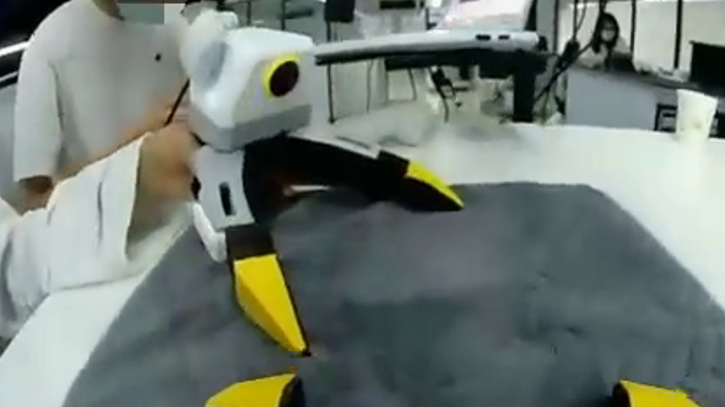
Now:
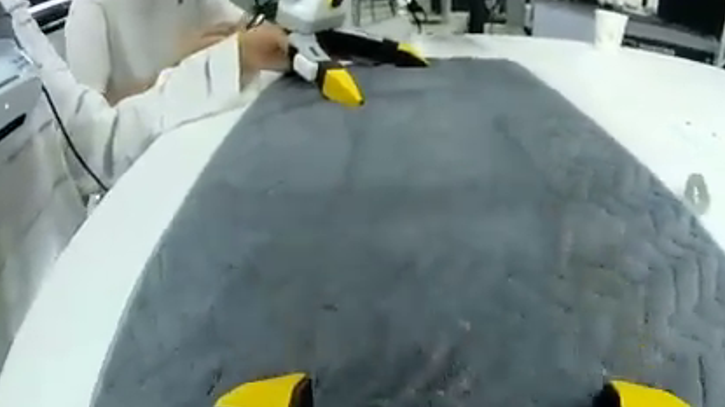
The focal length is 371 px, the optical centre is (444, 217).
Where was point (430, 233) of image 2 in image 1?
out of view
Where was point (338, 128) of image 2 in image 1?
out of view
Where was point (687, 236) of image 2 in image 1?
out of view
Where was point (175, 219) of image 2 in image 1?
out of view
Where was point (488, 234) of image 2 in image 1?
out of view
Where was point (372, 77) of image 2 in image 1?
[352, 239]
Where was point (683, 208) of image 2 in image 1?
out of view
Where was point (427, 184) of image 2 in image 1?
out of view
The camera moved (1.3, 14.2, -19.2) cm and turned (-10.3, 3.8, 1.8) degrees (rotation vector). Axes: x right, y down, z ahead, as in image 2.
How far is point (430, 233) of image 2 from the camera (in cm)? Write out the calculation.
Same point in image 1: out of view, so can't triangulate
Depth ≈ 18.9 cm
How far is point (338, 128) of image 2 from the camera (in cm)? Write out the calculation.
Same point in image 1: out of view, so can't triangulate
Depth ≈ 29.7 cm
